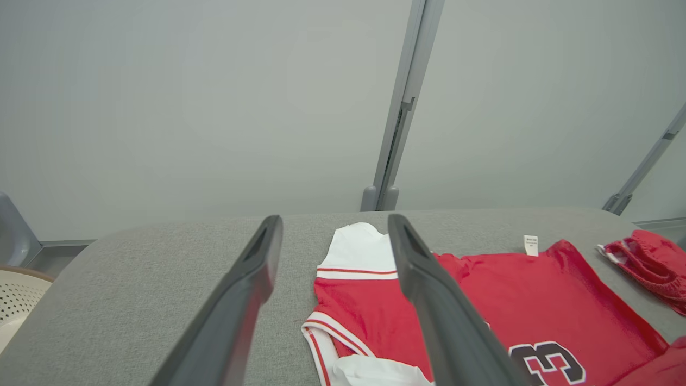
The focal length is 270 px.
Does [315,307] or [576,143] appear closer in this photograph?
[315,307]

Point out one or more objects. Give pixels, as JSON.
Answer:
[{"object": "pale perforated bin", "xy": [15, 300]}]

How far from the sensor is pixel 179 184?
2.225ft

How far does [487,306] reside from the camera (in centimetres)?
31.1

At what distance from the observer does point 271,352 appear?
24.7 cm

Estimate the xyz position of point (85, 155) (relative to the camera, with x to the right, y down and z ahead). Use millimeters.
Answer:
(-597, -87, 592)

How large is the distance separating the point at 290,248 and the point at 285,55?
424 millimetres

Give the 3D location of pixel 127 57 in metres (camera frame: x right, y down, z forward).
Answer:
(-0.424, -0.267, 0.513)

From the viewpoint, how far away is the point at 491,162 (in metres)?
0.832

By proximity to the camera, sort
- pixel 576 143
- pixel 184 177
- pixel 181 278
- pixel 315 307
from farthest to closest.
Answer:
pixel 576 143, pixel 184 177, pixel 181 278, pixel 315 307

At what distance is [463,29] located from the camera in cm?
61.4

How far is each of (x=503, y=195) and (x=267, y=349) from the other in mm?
936

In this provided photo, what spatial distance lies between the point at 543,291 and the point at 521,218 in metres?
0.216

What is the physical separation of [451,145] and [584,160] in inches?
21.40

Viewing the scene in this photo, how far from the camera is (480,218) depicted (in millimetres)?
502

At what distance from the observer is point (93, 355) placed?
0.232 m

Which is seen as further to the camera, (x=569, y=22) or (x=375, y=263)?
(x=569, y=22)

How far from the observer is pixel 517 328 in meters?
0.290
